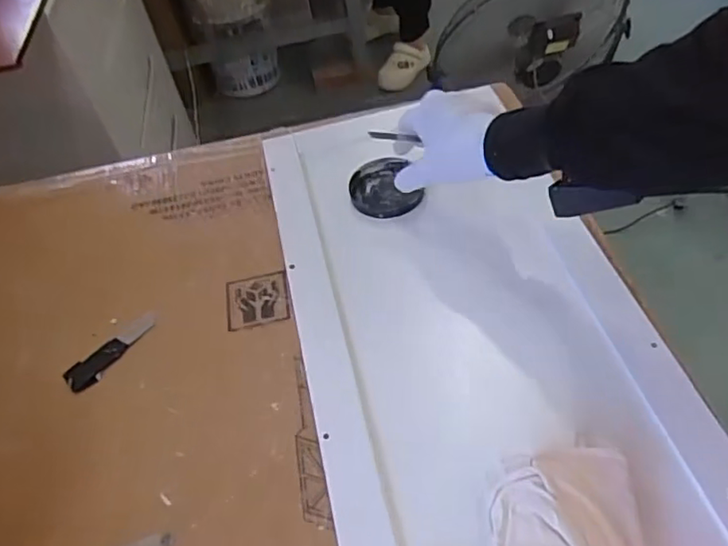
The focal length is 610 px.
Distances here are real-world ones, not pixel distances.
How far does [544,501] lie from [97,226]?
54.5 centimetres

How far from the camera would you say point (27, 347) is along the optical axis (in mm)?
589

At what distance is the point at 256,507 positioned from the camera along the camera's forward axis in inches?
18.73

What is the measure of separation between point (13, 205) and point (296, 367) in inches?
16.66

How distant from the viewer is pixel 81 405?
549 millimetres

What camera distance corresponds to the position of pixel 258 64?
206.9 cm

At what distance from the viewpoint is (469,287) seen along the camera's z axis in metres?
0.579

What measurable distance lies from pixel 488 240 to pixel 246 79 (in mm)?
1701

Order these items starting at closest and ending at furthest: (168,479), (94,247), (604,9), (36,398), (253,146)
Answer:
(168,479), (36,398), (94,247), (253,146), (604,9)

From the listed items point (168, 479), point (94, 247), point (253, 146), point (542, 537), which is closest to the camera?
point (542, 537)

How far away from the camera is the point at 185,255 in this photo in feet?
2.150

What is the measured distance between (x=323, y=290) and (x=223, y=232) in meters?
0.155

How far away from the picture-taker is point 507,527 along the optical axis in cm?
39.0

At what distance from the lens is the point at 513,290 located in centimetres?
57.3

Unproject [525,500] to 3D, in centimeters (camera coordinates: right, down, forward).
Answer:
(10.6, 14.9, 39.9)

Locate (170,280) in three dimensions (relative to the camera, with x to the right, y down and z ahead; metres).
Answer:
(-0.200, 0.008, 0.635)

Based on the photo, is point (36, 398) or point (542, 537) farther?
point (36, 398)

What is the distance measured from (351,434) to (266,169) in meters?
0.359

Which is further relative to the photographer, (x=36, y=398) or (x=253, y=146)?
(x=253, y=146)

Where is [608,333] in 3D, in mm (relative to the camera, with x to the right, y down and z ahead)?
(213, 52, 530)

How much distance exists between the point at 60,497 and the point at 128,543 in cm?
7.6

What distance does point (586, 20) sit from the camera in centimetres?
157.4

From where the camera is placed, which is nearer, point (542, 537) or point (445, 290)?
point (542, 537)
